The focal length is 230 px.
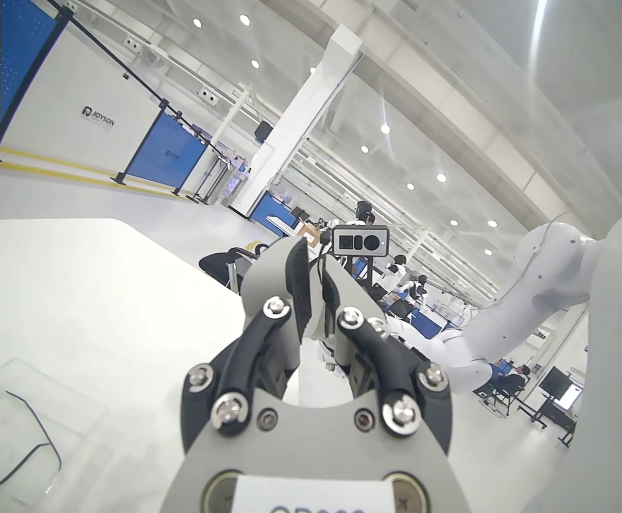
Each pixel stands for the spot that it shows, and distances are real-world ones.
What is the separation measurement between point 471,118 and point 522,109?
2.246 ft

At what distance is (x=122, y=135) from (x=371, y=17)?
375.7cm

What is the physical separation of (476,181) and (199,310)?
533.4 centimetres

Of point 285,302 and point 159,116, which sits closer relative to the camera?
point 285,302

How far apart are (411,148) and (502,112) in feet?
5.306

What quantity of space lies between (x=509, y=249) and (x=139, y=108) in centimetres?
711.5

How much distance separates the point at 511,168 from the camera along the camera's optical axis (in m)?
3.567

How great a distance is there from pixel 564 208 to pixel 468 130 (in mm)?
2182

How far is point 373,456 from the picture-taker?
0.170 feet

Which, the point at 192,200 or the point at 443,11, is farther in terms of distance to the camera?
the point at 192,200

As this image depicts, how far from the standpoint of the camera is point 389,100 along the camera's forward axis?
4.056 metres

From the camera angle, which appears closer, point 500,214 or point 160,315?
point 160,315

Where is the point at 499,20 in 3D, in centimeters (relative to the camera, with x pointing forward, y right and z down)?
(227.5, 208.6, -269.0)

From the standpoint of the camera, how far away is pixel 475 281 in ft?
18.146

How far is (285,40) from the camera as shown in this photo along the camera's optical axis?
3.808 meters

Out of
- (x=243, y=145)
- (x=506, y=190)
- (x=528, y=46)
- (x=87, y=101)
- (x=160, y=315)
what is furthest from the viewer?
(x=243, y=145)

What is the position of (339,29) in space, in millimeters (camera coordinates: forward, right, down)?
(3149, 341, -3264)

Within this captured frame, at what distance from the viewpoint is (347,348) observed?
0.085m

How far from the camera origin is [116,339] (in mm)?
313

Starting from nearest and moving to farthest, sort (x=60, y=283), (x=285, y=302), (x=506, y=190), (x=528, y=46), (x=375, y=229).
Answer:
(x=285, y=302) < (x=375, y=229) < (x=60, y=283) < (x=528, y=46) < (x=506, y=190)

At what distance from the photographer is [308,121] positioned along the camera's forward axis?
3.924 m

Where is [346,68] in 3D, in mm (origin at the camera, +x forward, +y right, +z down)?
(3470, 482, -2904)

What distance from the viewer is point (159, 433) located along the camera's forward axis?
23.7cm
